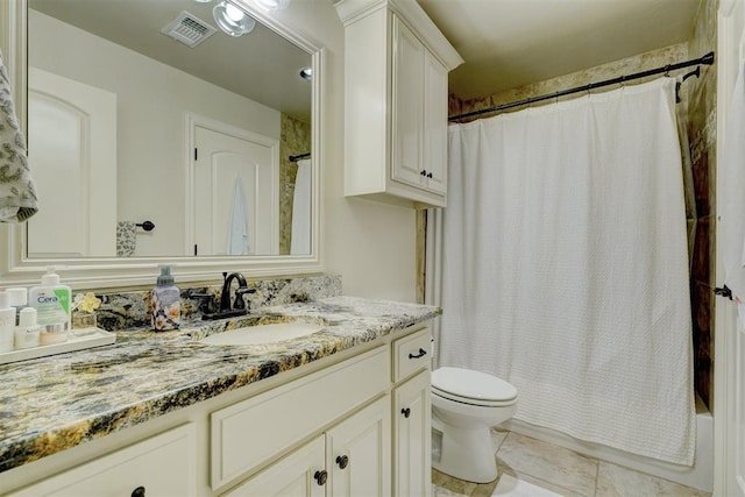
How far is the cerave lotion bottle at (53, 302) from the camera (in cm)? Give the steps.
Edge pixels: (50, 269), (50, 344)
Physical size ≈ 15.7 cm
Size in pixels = 344 − 269 = 75 px
Focal length ≈ 350 px
Distance = focal length × physical size ÷ size in pixels = 350 × 15.7 ÷ 75 = 73.3 cm
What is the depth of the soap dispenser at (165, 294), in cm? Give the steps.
Edge pixels: (165, 265), (166, 330)
Physical size ≈ 17.3 cm
Size in pixels = √((166 − 165)² + (330 − 265)²) = 65 px
Distance = focal length × physical size ÷ size in pixels = 350 × 17.3 ÷ 65 = 93.2 cm
